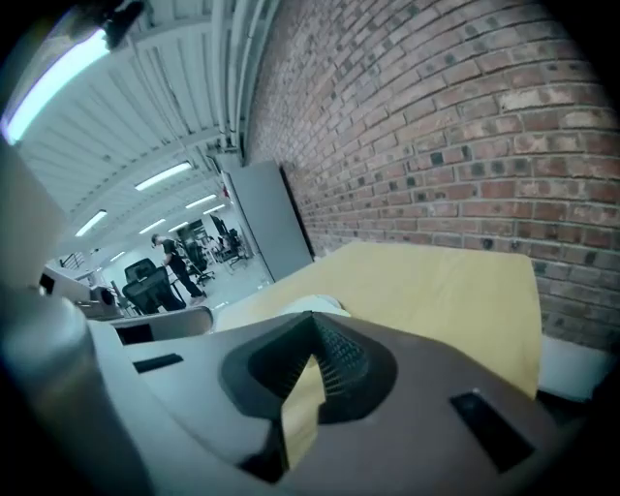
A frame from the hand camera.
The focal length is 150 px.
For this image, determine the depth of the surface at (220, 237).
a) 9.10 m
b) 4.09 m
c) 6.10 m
b
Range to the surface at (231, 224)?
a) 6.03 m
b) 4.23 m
b
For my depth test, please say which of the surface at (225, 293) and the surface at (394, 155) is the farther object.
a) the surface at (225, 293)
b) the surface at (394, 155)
a
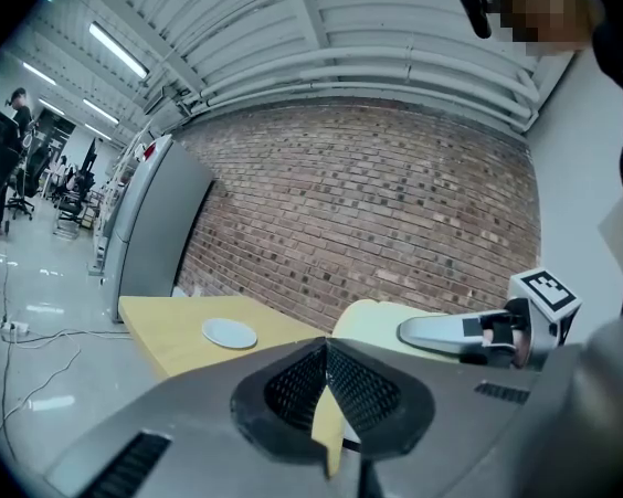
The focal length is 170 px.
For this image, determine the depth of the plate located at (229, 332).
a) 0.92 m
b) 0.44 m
b
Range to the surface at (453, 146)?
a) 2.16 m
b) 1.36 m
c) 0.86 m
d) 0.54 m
c
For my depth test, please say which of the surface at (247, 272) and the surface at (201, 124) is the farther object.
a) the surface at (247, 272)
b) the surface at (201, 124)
b
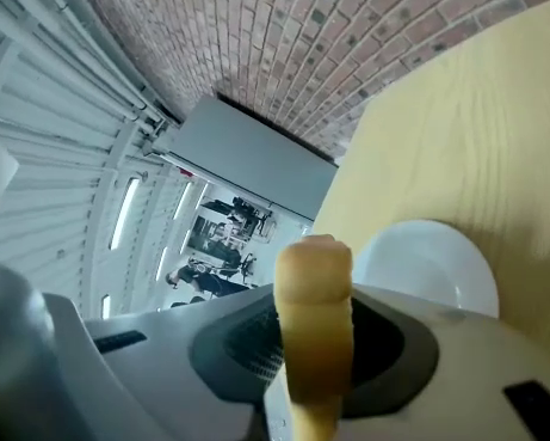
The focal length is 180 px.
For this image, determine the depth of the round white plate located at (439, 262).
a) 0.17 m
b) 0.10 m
b
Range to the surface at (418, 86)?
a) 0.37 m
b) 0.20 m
b
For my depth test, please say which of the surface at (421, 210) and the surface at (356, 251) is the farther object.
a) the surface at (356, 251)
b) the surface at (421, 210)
a
